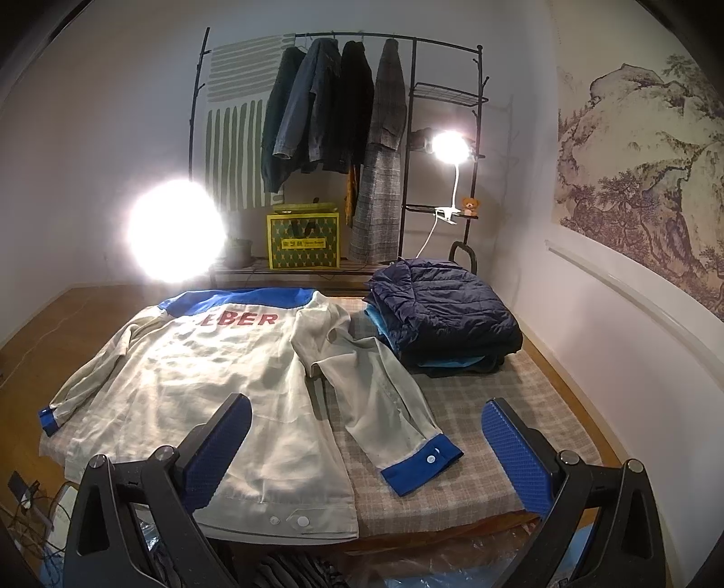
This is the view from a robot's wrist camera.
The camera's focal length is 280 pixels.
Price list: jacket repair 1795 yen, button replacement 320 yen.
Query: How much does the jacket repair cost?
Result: The jacket repair costs 1795 yen.
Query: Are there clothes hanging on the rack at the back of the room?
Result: Yes, several garments are hanging from the rack.
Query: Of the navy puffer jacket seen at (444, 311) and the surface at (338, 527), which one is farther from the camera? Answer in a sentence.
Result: When the surface at (338, 527) and the navy puffer jacket seen at (444, 311) are compared by camera distance, the farther is the navy puffer jacket seen at (444, 311).
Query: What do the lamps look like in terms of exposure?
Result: Overexposed, with bright white glare
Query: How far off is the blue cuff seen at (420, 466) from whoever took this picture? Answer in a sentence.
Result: The photo places the blue cuff seen at (420, 466) at a depth of 0.342 meters.
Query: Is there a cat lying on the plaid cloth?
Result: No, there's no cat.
